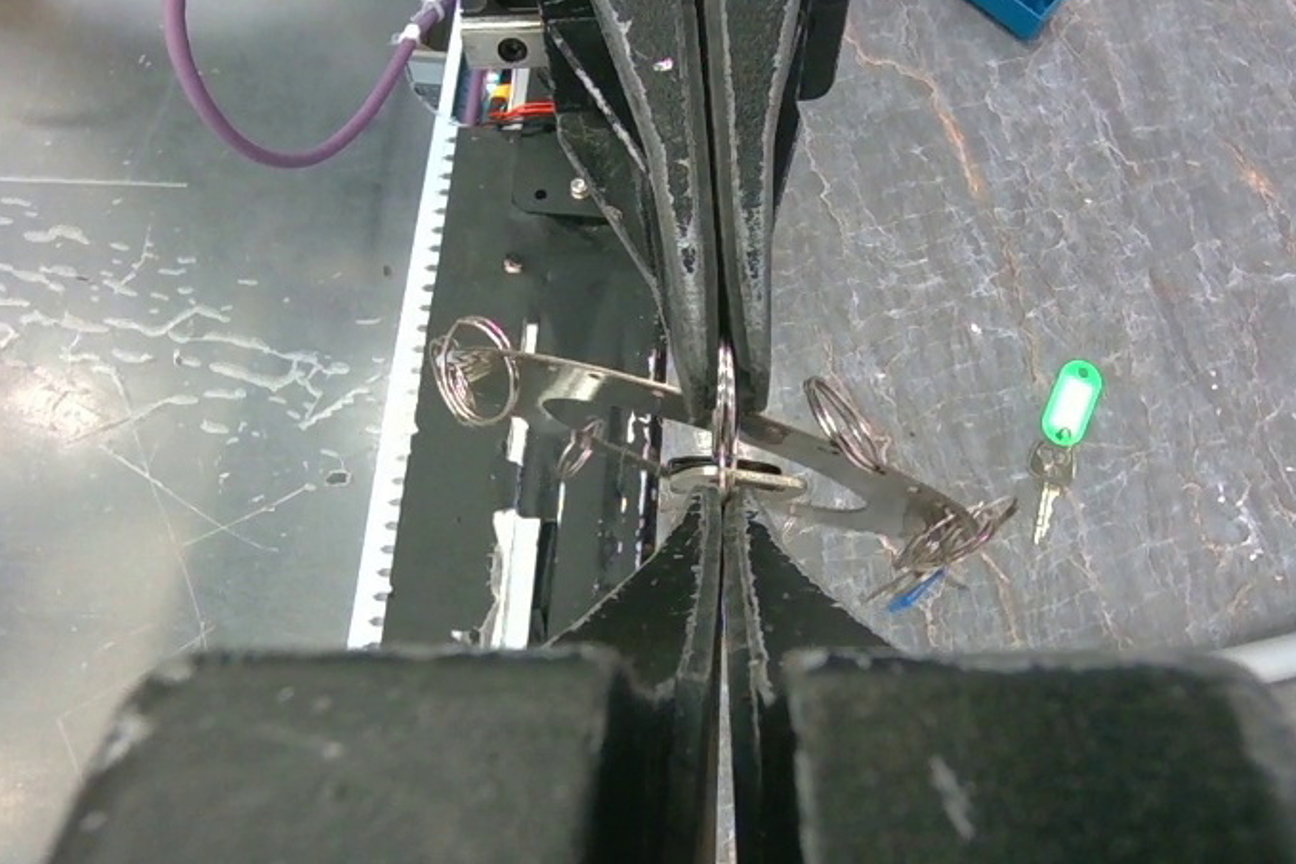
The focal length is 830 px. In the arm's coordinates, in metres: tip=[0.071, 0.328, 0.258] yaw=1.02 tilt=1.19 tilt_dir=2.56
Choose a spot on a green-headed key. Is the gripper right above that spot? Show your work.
Green-headed key: pixel (1071, 407)
Going straight down, the gripper lands at: (685, 603)
Gap right in the image ≈ 0.195 m
Gap up in the image ≈ 0.100 m
Image right, in the arm's axes = (cos(yaw), sin(yaw)) = (cos(1.02), sin(1.02)) = (0.523, 0.852)
Image up, in the arm's axes = (-sin(yaw), cos(yaw)) = (-0.852, 0.523)
Move = gap right × image right + gap up × image up = 0.195 × (0.523, 0.852) + 0.100 × (-0.852, 0.523) = (0.017, 0.218) m
Goal = tip + move = (0.071, 0.328) + (0.017, 0.218) = (0.088, 0.546) m
Distance to move = √(0.017² + 0.218²) = 0.219 m
Lined up (within 0.02 m)? 0.219 ≥ 0.02, so no
